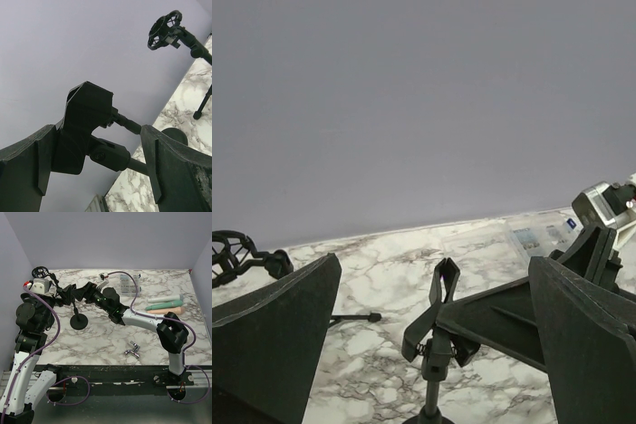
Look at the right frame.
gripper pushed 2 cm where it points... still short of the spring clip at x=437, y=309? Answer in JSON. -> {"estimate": true}
